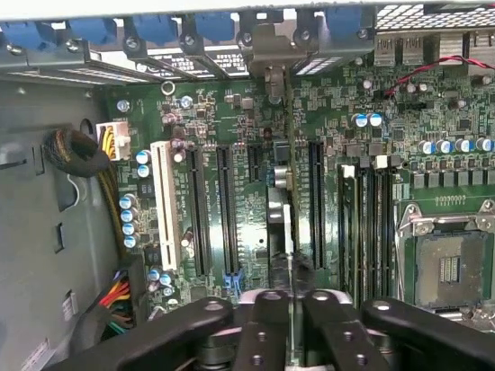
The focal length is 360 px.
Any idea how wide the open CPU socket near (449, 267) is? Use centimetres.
About 5.5 centimetres.
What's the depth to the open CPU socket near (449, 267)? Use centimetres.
About 25.6 centimetres.
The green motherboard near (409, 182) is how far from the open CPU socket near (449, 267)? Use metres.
About 0.071 metres.
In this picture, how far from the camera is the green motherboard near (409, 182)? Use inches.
About 9.7 inches.
